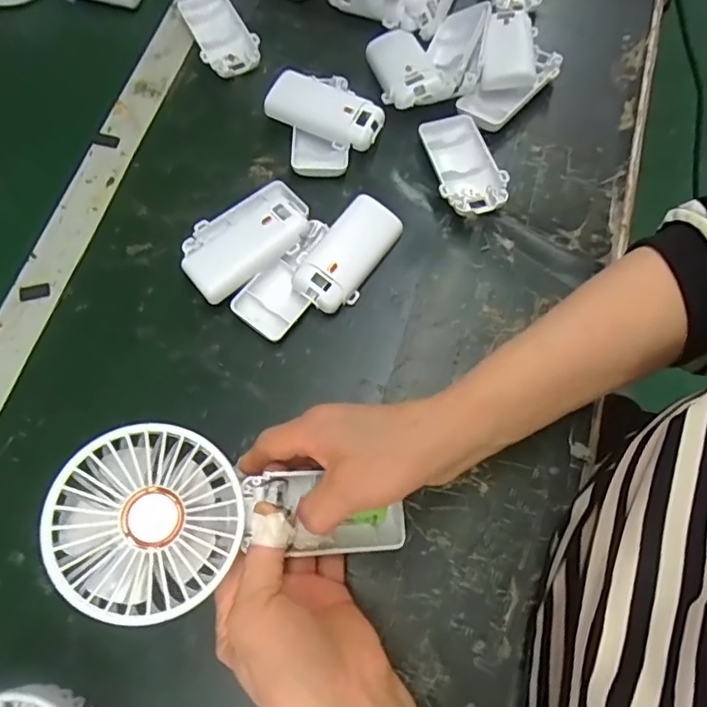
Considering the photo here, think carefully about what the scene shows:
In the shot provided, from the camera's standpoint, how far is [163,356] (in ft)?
1.328

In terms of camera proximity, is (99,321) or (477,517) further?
(99,321)

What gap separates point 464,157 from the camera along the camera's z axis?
1.432 ft

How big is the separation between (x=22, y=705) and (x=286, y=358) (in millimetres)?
245

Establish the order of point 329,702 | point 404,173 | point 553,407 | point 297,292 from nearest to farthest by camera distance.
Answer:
point 329,702, point 553,407, point 297,292, point 404,173

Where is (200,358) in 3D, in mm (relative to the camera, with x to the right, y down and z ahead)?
(-112, 4, 406)

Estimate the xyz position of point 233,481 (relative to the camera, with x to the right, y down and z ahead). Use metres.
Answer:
(-0.060, 0.064, 0.276)

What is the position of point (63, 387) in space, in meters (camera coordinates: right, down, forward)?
(-0.206, 0.024, 0.392)

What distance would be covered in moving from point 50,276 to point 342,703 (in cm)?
36.3

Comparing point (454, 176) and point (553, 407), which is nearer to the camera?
point (553, 407)

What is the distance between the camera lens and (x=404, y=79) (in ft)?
1.459

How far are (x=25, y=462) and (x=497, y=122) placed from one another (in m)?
0.436

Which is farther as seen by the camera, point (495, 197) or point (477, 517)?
point (495, 197)

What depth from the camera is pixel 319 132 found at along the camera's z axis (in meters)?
0.449

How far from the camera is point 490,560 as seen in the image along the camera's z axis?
344mm

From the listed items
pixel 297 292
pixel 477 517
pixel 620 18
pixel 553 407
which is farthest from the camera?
pixel 620 18

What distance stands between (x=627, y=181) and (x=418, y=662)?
382 mm

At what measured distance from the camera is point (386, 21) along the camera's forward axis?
1.593 ft

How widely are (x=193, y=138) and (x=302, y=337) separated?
219 mm

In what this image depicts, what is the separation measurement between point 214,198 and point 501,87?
254 mm

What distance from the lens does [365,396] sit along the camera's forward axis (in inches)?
15.10

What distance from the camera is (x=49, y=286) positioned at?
1.389 feet

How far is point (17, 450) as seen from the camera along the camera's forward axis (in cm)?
37.6
